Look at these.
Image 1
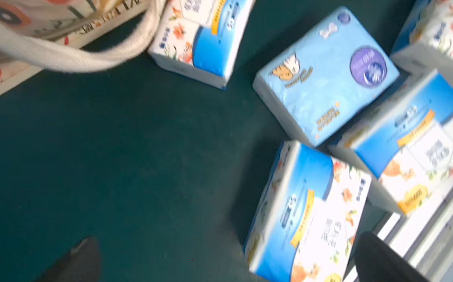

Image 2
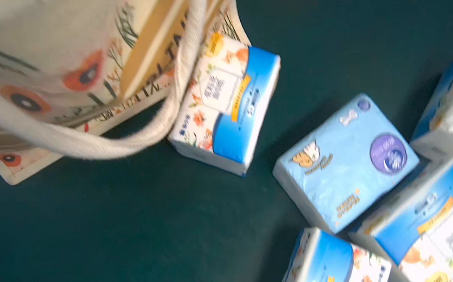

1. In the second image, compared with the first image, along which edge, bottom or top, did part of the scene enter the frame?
top
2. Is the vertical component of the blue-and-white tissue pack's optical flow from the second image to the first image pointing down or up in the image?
up
